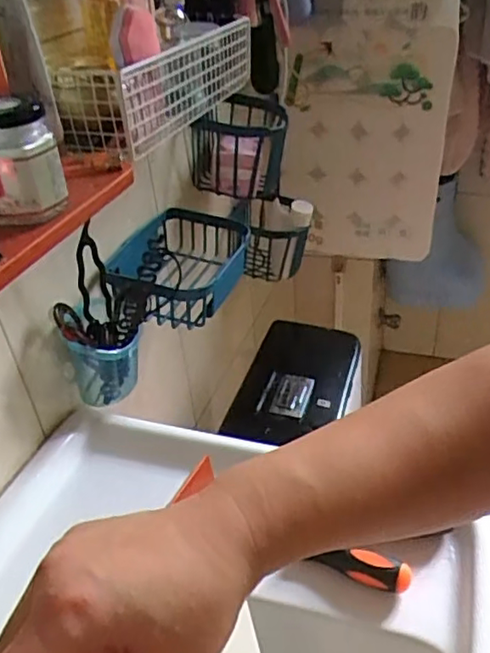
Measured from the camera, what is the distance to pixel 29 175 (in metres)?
0.37

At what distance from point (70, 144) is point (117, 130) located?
0.04m

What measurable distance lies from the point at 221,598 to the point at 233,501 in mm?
39

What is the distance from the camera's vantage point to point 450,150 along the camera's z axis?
1.17 m

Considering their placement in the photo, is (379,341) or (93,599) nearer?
(93,599)

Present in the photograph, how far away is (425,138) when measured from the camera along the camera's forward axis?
106.8 centimetres

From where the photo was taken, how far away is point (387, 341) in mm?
1847

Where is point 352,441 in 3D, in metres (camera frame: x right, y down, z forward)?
(0.052, 0.055, 0.283)

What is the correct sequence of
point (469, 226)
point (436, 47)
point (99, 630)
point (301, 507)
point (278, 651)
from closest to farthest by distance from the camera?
point (99, 630) → point (301, 507) → point (278, 651) → point (436, 47) → point (469, 226)

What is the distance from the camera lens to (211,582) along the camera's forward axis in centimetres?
23.6

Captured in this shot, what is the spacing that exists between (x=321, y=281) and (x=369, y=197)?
0.38 metres

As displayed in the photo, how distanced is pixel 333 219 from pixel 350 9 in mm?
372

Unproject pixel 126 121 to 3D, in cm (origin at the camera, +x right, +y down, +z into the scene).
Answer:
(-9.5, -16.6, 49.5)

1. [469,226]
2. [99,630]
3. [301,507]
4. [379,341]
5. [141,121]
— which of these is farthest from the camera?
[379,341]

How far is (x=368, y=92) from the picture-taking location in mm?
1015

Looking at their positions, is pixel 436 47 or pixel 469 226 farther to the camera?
pixel 469 226

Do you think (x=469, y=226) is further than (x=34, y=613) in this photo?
Yes

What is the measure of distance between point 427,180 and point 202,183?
468 millimetres

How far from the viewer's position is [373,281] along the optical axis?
1.56 m

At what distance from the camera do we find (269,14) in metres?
0.91

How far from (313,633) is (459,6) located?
36.66 inches

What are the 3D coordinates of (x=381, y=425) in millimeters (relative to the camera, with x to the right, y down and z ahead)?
(68, 49, 292)

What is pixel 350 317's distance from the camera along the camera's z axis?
1683 millimetres
